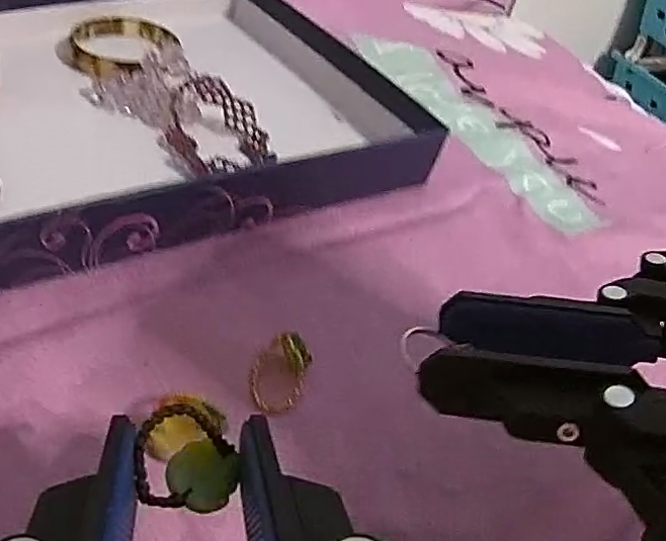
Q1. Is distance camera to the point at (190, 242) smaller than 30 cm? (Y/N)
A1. Y

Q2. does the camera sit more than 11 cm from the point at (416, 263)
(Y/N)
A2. Y

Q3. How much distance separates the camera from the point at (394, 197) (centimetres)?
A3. 28.1

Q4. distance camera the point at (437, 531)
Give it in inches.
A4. 6.7

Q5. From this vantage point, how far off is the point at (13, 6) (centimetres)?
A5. 27.9

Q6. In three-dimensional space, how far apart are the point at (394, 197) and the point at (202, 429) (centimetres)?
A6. 15.6

